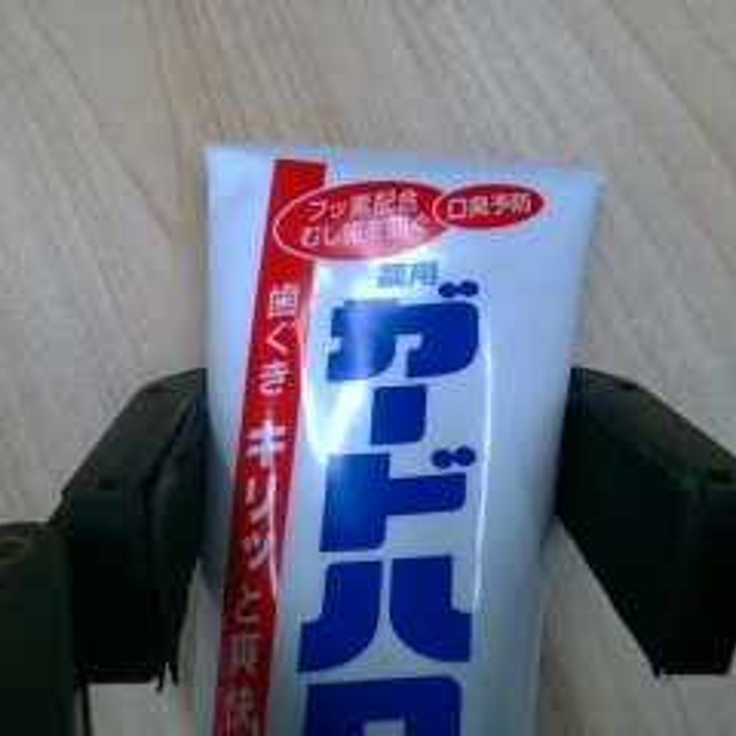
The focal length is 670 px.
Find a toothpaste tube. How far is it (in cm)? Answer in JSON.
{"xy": [397, 259], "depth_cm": 9.2}
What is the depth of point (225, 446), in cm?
7.6
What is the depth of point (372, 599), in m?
0.079
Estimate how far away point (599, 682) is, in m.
0.105
